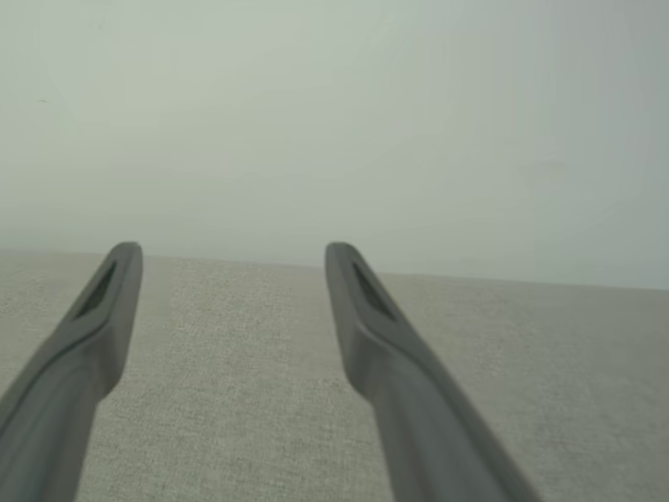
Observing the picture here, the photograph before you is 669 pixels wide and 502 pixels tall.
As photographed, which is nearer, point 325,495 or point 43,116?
point 325,495

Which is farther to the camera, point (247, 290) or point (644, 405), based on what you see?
point (247, 290)

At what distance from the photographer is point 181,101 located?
582 millimetres

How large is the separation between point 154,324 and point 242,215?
0.300 meters

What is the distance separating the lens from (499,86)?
0.556 meters

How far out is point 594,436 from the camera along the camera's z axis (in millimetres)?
301

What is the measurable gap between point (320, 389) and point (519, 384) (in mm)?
128

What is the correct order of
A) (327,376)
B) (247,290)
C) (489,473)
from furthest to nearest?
1. (247,290)
2. (327,376)
3. (489,473)

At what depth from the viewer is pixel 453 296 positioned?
44.3 cm

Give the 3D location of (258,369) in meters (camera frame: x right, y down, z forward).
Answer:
(-0.053, 0.083, 0.326)

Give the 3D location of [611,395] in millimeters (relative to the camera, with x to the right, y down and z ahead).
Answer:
(170, 90, 335)

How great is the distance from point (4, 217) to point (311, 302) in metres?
0.600

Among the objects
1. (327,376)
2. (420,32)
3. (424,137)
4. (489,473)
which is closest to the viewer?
(489,473)

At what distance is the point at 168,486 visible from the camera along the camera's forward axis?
24.0 cm

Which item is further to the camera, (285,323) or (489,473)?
(285,323)

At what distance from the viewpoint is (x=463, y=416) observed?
72mm

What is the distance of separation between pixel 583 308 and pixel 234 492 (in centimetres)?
32.9

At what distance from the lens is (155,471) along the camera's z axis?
0.247 m

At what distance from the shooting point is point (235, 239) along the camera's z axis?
661 mm

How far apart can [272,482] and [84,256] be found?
0.384m

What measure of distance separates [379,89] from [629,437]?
1.344ft

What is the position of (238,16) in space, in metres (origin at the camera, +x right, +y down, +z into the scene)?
(-0.112, -0.282, 0.535)

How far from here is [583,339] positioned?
0.391m
